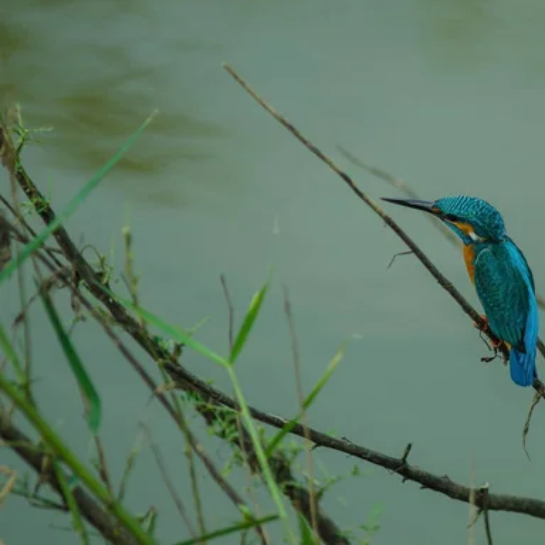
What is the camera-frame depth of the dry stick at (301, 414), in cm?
787.2
